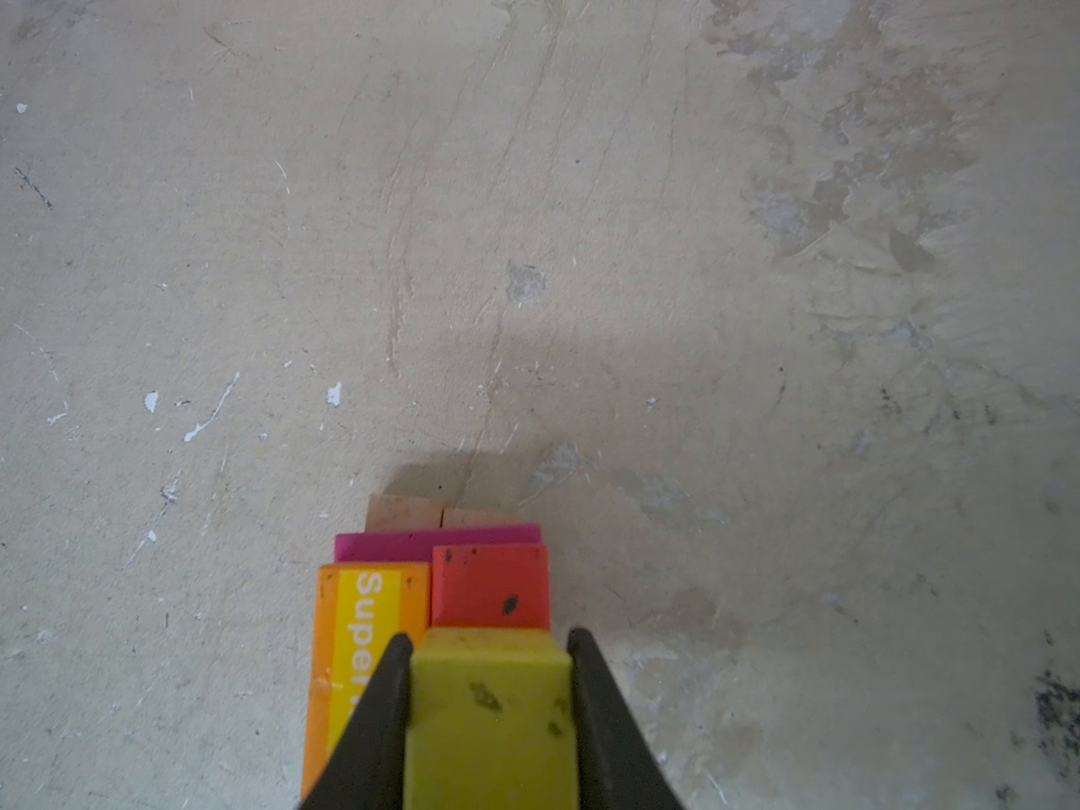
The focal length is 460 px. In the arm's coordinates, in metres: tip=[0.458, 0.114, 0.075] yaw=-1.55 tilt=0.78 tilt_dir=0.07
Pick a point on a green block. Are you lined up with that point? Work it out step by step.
Green block: pixel (490, 723)
Spot straight below the gripper: (476, 662)
Gap right in the picture ≈ 0.004 m
Gap up in the picture ≈ -0.006 m
Picture right, in the arm's axes = (cos(yaw), sin(yaw)) = (cos(-1.55), sin(-1.55)) = (0.021, -1.000)
Picture up, in the arm's axes = (-sin(yaw), cos(yaw)) = (1.000, 0.021)
Move = gap right × picture right + gap up × picture up = 0.004 × (0.021, -1.000) + (-0.006) × (1.000, 0.021) = (-0.006, -0.004) m
Goal = tip + move = (0.458, 0.114) + (-0.006, -0.004) = (0.452, 0.110) m
Length of the move = √((-0.006)² + (-0.004)²) = 0.007 m
Lined up (within 0.02 m)? 0.007 < 0.02, so yes
